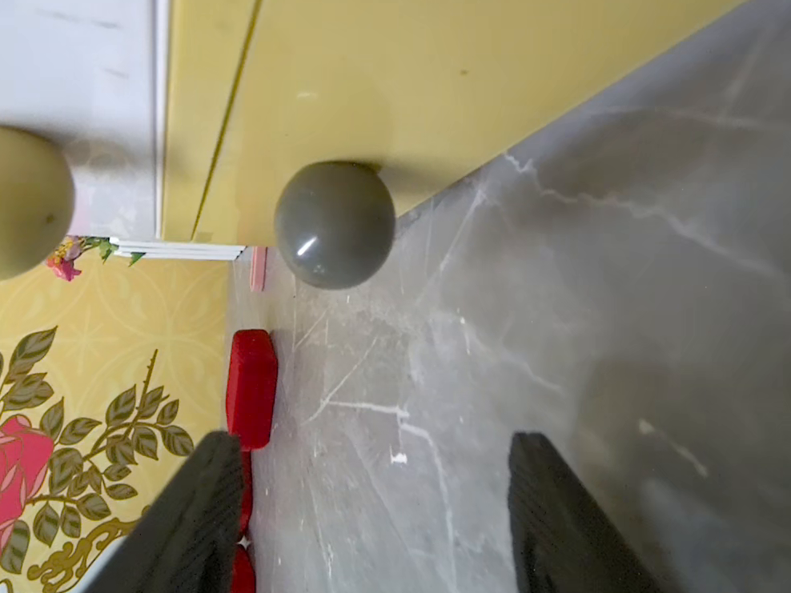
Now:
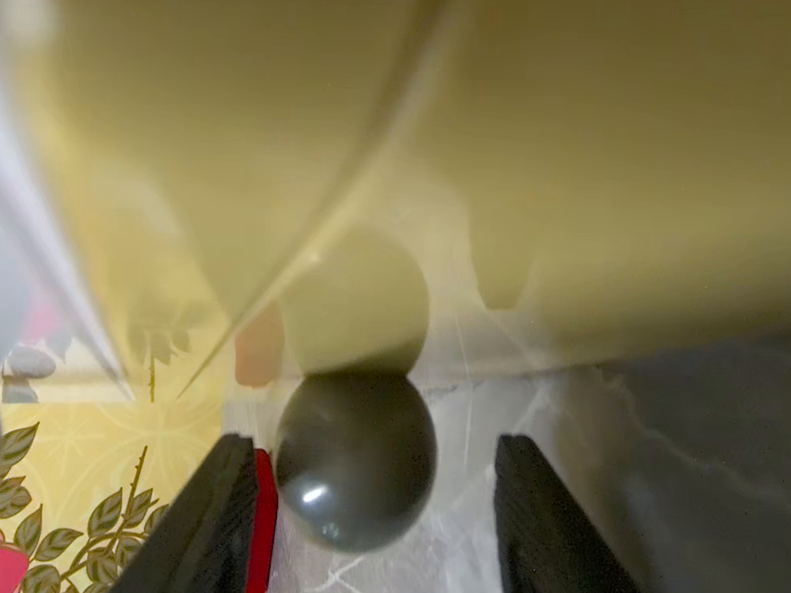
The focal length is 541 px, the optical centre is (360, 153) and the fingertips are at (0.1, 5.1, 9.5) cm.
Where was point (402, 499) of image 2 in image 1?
[369, 249]
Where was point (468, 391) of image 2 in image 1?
[429, 212]
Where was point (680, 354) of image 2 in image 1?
[567, 131]
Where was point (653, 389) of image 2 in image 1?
[548, 160]
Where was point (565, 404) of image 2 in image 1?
[494, 195]
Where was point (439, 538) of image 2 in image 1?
[405, 332]
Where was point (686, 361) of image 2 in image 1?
[570, 133]
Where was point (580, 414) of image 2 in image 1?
[504, 198]
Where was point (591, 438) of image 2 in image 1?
[510, 212]
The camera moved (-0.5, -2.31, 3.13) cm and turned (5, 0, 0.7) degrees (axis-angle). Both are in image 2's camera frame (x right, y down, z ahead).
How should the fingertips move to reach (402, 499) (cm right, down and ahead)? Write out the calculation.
In image 1: (369, 249)
Lens distortion: small
Corrected for the turn = (369, 249) rotated by (-5, 0, -0.7) degrees = (371, 298)
Parallax in y = 298 - 499 = -201 px
Pixels from centre = 298 - 153 = 145 px
Depth = (focal length * move down - pixels from centre * move ahead) / parallax = (541 * (-2.31) - 145 * 3.13) / (-201) = (-1249.71 - 453.85) / (-201) = -1703.56 / (-201) = 8.5 cm
Right of the camera ~ 0.6 cm
Down from the camera ~ 5.1 cm
Offset = (right, down, depth) - fingertips = (0.6, 5.1, 8.5) - (0.1, 5.1, 9.5) = (0.5, 0.0, -1.0) cm
Between the fingers? yes
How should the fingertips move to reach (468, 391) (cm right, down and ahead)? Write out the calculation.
In image 1: (429, 212)
Lens distortion: small, but non-square pixels can throw off triangulation
Depth by eye ~ 13.1 cm
Right of the camera ~ 2.6 cm
Down from the camera ~ 5.4 cm
Offset = (right, down, depth) - fingertips = (2.6, 5.4, 13.1) - (0.1, 5.1, 9.5) = (2.5, 0.3, 3.6) cm
Between the fingers? no
